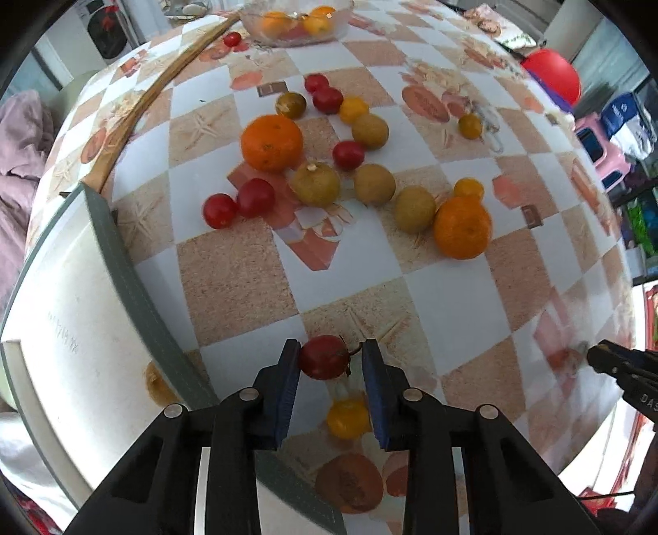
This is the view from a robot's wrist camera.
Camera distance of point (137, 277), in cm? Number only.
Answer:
13.2
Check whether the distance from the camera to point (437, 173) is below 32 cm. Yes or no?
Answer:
Yes.
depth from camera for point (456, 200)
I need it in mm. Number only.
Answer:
127
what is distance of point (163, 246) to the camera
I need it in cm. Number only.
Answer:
13.9
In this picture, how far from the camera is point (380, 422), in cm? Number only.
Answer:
7.3
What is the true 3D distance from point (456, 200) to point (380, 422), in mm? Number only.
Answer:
120
